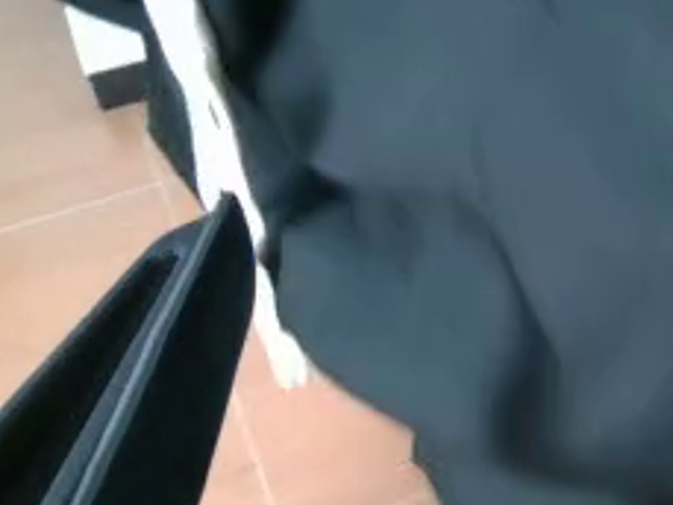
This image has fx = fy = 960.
Input: Between pixel x=13, y=95 and pixel x=386, y=447, which is further from where the shot was taken?
A: pixel x=13, y=95
B: pixel x=386, y=447
Output: A
Input: Which is nearer in depth, pixel x=251, y=447 or pixel x=42, y=68?
A: pixel x=42, y=68
B: pixel x=251, y=447
Output: B
Input: Between pixel x=307, y=488 and pixel x=27, y=80, how much farther out is the latter?
A: 0.47 m
B: 0.86 m
Output: B
Input: What's the distance to pixel x=310, y=418 from the camera position?
A: 0.72 m
B: 1.52 m
Output: B
